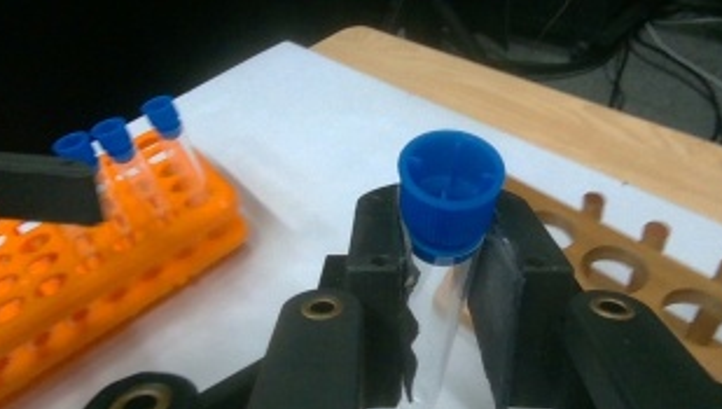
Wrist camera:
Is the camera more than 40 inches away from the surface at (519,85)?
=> No
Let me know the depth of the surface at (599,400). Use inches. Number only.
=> 2.3
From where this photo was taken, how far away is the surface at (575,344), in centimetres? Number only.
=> 6.5
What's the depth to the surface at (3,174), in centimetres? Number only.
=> 17.9
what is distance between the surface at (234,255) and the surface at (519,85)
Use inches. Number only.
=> 11.7
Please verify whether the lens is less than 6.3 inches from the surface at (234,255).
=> No
